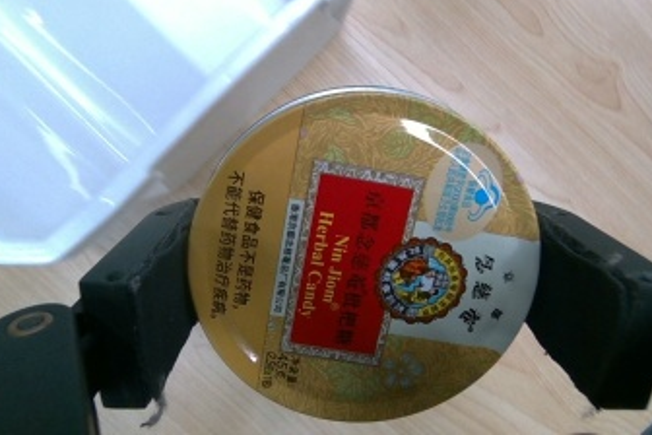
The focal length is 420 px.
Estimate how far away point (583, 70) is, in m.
0.253
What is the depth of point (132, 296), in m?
0.064
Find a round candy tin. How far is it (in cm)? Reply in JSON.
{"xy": [363, 255], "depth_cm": 7.9}
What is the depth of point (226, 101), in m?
0.125
